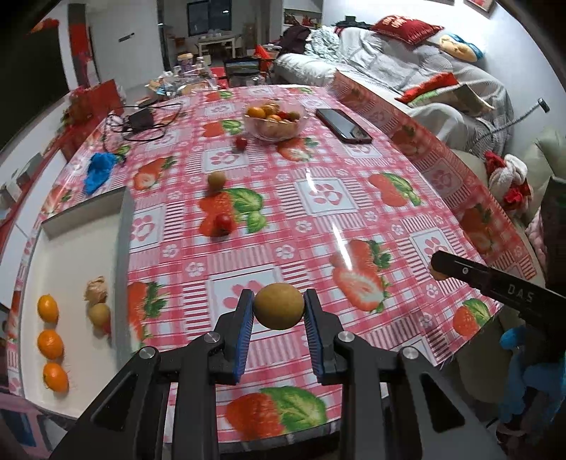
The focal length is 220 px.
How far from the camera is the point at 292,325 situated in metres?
0.105

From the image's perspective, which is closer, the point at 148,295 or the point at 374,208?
the point at 148,295

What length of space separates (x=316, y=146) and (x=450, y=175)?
0.875ft

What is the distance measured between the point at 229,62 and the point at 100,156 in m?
0.847

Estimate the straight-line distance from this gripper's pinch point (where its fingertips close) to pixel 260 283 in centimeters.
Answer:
8.2

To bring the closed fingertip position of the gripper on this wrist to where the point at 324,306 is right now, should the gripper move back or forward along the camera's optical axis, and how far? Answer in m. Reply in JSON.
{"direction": "forward", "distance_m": 0.067}

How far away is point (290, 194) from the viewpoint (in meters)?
0.283

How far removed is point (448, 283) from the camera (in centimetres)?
21.0

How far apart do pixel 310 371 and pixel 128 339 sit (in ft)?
0.575

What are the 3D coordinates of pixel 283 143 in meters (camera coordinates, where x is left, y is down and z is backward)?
(-0.010, -0.176, -0.362)

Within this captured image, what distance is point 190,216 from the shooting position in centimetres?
25.7

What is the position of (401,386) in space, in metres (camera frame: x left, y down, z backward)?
(-0.042, 0.049, -0.053)

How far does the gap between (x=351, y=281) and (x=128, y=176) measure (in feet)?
1.269

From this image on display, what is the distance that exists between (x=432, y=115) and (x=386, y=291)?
33.68 inches

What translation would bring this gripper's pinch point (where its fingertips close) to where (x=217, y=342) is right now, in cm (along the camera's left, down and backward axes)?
(2.3, 0.4, 5.6)

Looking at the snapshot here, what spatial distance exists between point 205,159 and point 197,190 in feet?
0.263

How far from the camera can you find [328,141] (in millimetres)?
376

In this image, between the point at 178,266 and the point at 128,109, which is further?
the point at 128,109

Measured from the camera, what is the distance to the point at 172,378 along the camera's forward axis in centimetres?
6.3

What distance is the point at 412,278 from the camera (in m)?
0.217

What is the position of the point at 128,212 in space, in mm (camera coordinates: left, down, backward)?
(196, -38, -235)

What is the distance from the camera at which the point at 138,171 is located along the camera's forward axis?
0.313 meters

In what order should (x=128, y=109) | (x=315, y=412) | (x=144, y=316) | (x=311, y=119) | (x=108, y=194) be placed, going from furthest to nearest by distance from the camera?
(x=128, y=109)
(x=311, y=119)
(x=108, y=194)
(x=144, y=316)
(x=315, y=412)

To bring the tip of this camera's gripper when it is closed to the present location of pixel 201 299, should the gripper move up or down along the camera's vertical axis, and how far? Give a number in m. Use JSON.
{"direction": "down", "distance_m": 0.022}

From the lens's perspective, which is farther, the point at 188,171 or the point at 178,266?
the point at 188,171

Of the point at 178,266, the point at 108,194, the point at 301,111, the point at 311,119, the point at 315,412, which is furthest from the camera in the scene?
the point at 311,119

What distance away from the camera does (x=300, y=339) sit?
0.179 metres
